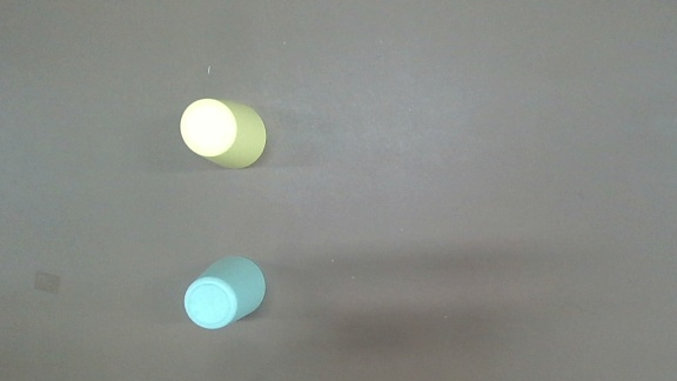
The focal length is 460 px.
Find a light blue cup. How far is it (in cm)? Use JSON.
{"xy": [228, 292], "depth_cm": 47.3}
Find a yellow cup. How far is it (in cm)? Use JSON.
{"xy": [223, 131], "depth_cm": 44.8}
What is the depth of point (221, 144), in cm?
45.2
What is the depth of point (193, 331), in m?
0.57
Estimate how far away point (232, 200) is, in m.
0.54
